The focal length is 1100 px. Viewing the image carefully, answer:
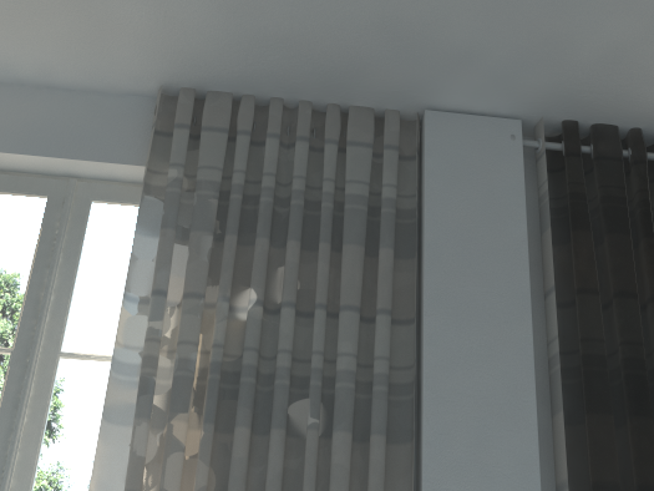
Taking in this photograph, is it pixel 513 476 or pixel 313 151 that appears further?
pixel 313 151

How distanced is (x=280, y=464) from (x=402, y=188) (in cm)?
116

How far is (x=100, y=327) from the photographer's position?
3.83 meters

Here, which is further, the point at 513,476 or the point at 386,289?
the point at 386,289

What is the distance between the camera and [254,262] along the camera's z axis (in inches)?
149

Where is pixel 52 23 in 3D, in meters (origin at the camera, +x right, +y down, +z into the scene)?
(-0.94, -0.77, 3.88)

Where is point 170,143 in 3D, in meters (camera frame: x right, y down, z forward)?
(-0.57, -0.37, 4.08)

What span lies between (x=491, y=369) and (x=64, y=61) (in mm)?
1883

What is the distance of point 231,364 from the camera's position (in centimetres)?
366

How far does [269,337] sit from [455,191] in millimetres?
857

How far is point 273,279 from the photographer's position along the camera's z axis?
3830 mm

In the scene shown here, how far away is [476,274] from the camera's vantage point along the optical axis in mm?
3802

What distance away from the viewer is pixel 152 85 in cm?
415

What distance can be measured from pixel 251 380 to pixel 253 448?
0.21 meters

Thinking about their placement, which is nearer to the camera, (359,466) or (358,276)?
(359,466)

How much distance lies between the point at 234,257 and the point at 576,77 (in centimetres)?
139

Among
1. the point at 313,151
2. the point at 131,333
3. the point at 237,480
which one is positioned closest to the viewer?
the point at 237,480

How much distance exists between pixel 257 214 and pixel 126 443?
3.03ft

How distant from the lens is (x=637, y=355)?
145 inches

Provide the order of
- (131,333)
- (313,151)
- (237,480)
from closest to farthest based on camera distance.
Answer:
(237,480) → (131,333) → (313,151)

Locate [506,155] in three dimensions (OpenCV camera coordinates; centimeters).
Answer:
(67, -34, 407)

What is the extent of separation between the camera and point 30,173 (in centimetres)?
413

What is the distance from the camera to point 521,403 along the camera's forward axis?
357 cm
